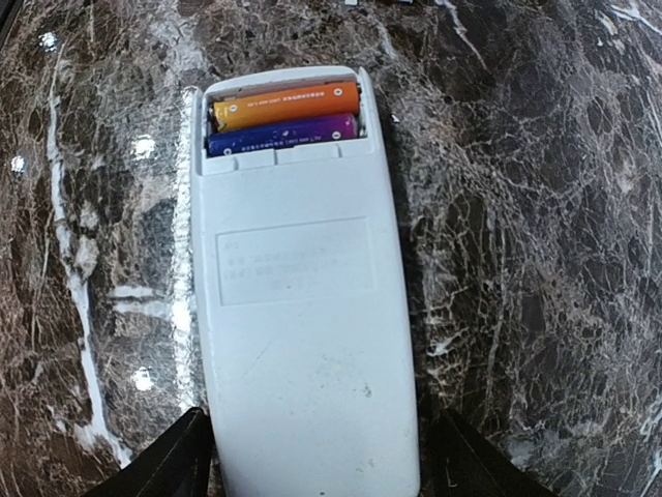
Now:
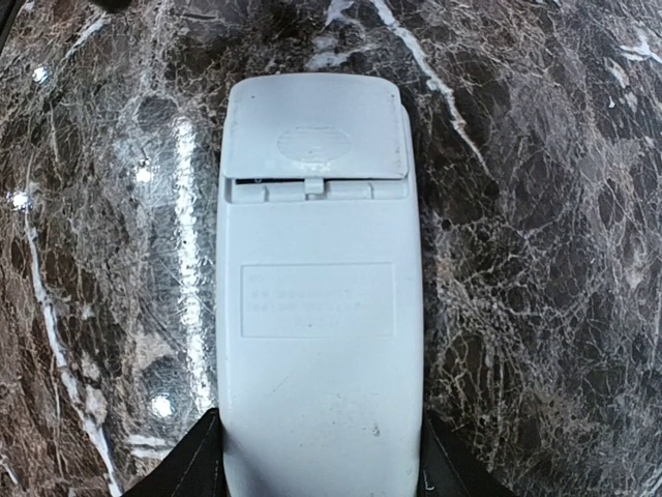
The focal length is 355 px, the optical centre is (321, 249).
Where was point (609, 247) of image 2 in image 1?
[599, 151]
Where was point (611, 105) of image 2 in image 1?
[600, 44]
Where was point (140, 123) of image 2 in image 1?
[178, 10]
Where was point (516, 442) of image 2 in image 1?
[521, 319]
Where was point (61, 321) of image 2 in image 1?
[68, 175]
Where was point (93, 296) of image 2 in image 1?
[107, 147]
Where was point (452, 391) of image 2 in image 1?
[455, 248]
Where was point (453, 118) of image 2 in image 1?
[456, 26]
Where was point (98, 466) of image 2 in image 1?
[74, 329]
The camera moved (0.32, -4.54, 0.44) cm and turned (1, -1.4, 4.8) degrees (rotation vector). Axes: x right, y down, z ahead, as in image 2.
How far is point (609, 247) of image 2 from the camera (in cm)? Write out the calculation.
Same point in image 1: (599, 151)
Lens distortion: too large to triangulate
Depth by eye ≈ 10.0 cm
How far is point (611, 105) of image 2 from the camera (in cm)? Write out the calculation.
Same point in image 1: (600, 44)
Lens distortion: too large to triangulate
Depth by eye ≈ 10.7 cm
